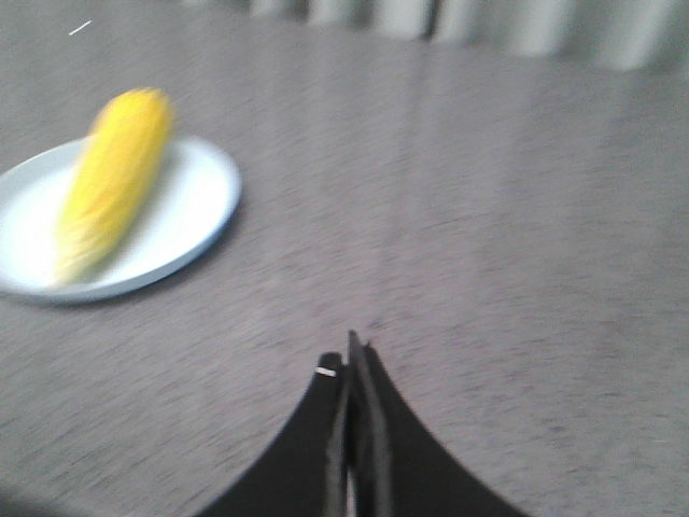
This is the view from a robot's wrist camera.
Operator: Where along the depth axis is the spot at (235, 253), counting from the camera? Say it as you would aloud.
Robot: thirty-nine centimetres
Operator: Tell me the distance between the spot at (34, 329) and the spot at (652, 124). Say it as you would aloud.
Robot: sixty centimetres
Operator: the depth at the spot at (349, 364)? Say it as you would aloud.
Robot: eleven centimetres
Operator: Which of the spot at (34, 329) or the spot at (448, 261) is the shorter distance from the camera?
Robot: the spot at (34, 329)
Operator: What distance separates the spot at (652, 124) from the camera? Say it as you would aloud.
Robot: fifty-seven centimetres
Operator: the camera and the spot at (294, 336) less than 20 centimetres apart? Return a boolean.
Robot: false
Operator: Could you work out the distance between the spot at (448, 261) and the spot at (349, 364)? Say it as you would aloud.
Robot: thirty centimetres
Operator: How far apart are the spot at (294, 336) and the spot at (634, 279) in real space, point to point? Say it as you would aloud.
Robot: twenty-five centimetres
